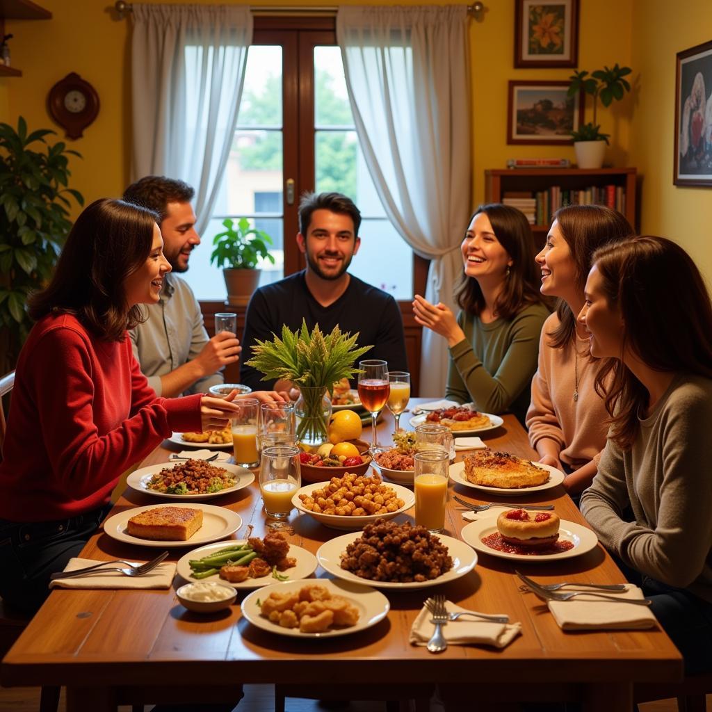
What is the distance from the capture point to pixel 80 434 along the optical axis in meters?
1.91

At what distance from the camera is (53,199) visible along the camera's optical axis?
15.9 ft

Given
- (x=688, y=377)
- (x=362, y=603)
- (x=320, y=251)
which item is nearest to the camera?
(x=362, y=603)

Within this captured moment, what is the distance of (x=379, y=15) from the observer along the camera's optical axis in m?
4.93

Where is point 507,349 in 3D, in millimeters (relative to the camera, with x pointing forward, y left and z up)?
(3094, -527, 23)

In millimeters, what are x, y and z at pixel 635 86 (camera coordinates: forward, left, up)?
(4980, -1558, 1504)

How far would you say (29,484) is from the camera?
202 centimetres

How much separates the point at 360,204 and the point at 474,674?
4.22 meters

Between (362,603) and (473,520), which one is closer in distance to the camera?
(362,603)

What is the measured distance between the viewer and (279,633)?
129 centimetres

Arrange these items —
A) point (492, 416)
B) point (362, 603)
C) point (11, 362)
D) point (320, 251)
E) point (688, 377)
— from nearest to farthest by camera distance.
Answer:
point (362, 603)
point (688, 377)
point (492, 416)
point (320, 251)
point (11, 362)

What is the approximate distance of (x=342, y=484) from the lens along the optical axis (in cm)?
182

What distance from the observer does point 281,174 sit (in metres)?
5.22

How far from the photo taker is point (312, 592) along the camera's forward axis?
4.54 ft

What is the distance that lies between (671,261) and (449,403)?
1318mm

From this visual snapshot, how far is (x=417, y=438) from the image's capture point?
6.43ft

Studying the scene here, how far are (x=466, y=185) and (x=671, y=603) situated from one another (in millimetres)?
3608

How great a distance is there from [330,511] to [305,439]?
0.57 m

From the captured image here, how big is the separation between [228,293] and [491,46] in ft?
6.70

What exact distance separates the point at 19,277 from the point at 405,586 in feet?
12.1

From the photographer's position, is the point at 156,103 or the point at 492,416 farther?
the point at 156,103

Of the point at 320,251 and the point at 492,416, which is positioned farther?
the point at 320,251

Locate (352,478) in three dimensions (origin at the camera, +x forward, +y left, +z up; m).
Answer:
(1.85, 0.01, -0.25)
